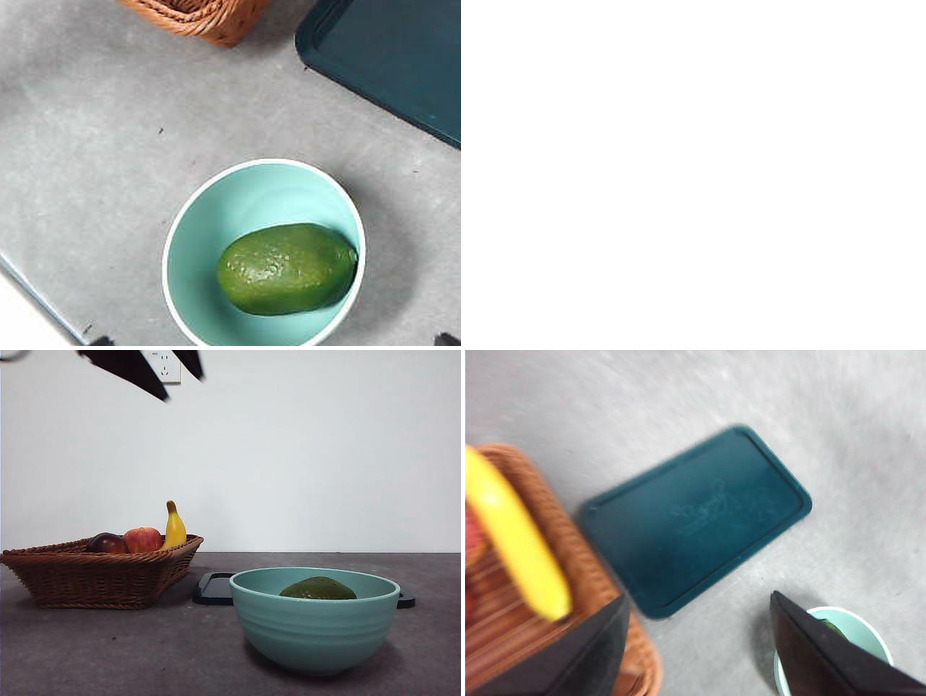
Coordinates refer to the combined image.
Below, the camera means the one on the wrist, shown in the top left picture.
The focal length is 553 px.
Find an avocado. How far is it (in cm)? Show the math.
Position in the image: (285, 266)
Edges: (280, 225), (293, 313)
Apparent size = √((293 - 280)² + (313 - 225)²) = 89 px
Actual size ≈ 5.2 cm
Distance from the camera = focal length × actual size / apparent size = 553 × 5.2 / 89 = 32.3 cm
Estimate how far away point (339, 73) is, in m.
0.40
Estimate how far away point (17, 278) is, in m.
0.43
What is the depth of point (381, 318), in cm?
33.5
